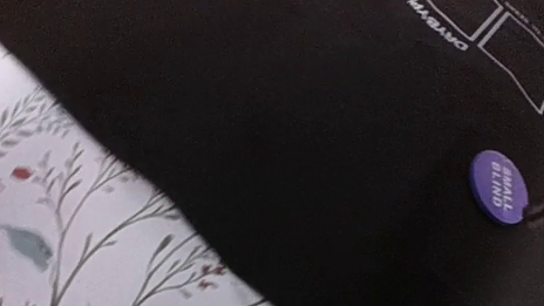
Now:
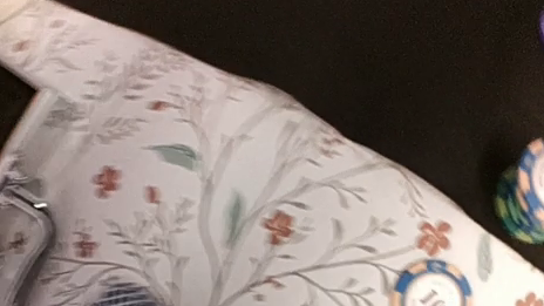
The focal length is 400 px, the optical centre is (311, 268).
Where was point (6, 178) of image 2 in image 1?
out of view
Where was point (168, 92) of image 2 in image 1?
[37, 158]
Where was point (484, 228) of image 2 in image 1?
out of view
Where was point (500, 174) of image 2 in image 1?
out of view
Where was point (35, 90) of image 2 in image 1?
out of view
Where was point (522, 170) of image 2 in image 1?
out of view
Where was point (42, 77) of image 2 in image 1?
out of view
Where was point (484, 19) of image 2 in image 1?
[416, 151]
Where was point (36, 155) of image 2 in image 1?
out of view
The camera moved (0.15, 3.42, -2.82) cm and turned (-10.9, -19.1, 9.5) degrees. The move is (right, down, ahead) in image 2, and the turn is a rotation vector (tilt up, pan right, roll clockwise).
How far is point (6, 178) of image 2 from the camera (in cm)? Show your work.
Match in image 1: out of view, so can't triangulate
Depth: about 16.3 cm
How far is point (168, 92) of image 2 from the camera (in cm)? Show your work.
Match in image 1: (37, 158)
Lens distortion: too large to triangulate
Depth: about 18.9 cm
